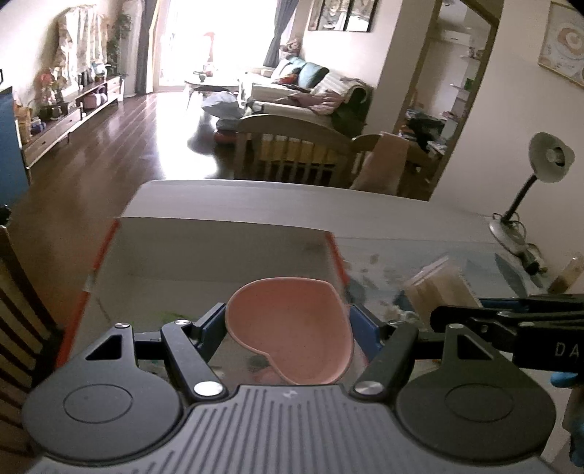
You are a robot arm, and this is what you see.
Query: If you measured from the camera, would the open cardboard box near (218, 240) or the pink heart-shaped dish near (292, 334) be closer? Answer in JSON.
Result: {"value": "pink heart-shaped dish"}
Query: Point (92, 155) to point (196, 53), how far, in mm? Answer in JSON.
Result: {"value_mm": 2790}
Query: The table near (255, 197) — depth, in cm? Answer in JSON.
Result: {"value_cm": 56.9}
